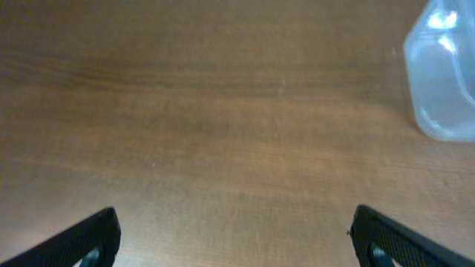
Work out how far the gripper fingertips are from the bottle. (in mm)
279
